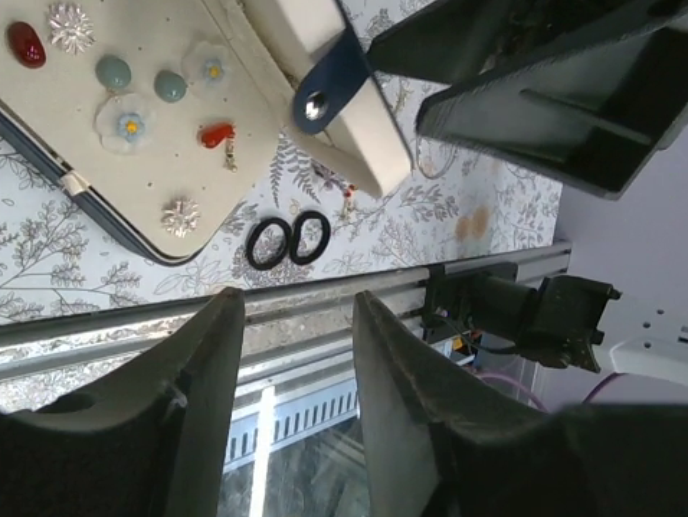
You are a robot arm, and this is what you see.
Prompt: I'm curious, is the silver flower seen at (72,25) wider than 3cm? True or false?
Response: False.

Prompt: Say right or left: which way should the tiny dark red stud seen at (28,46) move to be centred horizontally in this photo?
Response: Right.

Prompt: To get the silver flower to the horizontal middle of the wrist-camera image, which way does it need to be moved sideways?
Response: Right.

